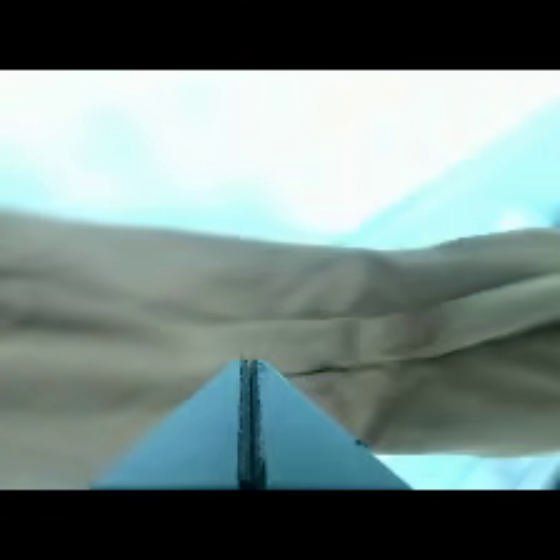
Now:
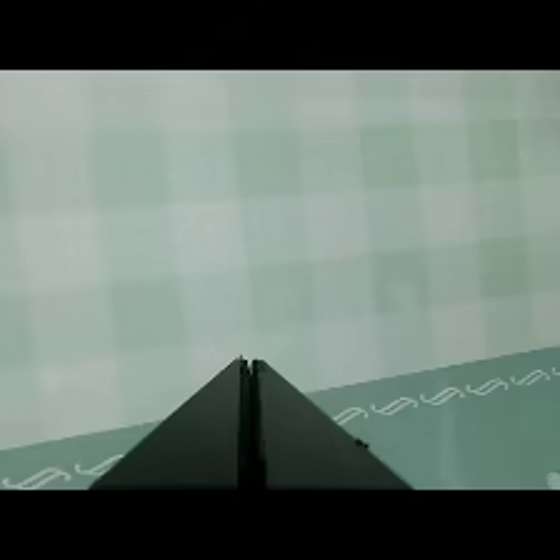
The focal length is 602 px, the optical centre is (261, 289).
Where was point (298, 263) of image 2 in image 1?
out of view
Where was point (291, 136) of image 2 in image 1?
out of view
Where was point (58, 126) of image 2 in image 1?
out of view
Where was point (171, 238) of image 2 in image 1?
out of view
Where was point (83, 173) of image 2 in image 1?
out of view
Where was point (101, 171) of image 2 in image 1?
out of view
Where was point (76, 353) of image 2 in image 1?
out of view
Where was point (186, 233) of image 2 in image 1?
out of view
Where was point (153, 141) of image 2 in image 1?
out of view
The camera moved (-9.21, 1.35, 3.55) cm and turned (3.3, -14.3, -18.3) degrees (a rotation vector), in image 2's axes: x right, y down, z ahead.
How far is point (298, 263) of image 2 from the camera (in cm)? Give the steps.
Same point in image 1: out of view, so can't triangulate
Depth: about 34.5 cm
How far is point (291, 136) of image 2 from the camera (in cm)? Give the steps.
Same point in image 1: out of view, so can't triangulate
Depth: about 34.1 cm
